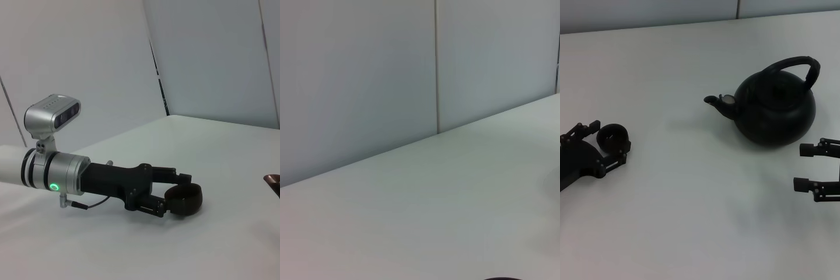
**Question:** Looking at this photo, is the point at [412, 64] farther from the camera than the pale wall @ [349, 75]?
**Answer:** Yep.

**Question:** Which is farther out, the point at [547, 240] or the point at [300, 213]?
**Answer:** The point at [300, 213].

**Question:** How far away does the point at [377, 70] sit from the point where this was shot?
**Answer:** 45.5 cm.

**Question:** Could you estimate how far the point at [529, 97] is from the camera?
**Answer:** 76.2 cm.

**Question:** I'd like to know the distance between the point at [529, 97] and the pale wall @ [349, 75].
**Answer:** 46.1 cm.

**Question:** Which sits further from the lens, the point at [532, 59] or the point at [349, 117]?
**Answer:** The point at [532, 59].

